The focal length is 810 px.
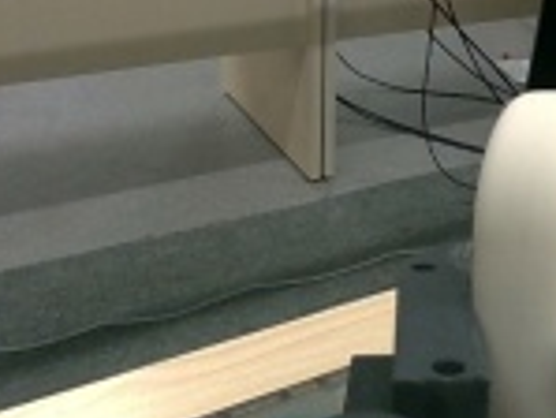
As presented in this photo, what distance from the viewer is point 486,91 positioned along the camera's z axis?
2227mm

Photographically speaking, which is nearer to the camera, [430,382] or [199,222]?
[430,382]

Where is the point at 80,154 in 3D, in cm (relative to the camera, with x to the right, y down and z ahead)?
(-44.2, -12.2, 201.2)

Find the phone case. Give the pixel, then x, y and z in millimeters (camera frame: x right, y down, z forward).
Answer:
(542, 371), at (29, 18, 84)

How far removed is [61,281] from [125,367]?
280mm

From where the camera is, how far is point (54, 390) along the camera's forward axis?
4.437ft

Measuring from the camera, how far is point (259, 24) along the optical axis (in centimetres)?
164.2

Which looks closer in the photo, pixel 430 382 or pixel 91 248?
pixel 430 382

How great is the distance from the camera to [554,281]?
8.4 cm

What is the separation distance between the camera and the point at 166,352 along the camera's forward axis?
140.6 cm

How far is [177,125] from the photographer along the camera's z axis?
2.14m

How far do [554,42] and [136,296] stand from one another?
90.4 centimetres

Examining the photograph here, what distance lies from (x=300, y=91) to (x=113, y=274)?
0.56m

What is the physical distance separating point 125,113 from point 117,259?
2.149 feet

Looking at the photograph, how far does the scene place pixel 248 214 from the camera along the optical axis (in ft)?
5.78

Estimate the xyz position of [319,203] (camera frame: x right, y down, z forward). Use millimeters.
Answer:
(96, -12, 1792)

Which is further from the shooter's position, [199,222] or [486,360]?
[199,222]

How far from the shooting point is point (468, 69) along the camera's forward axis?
1.93m
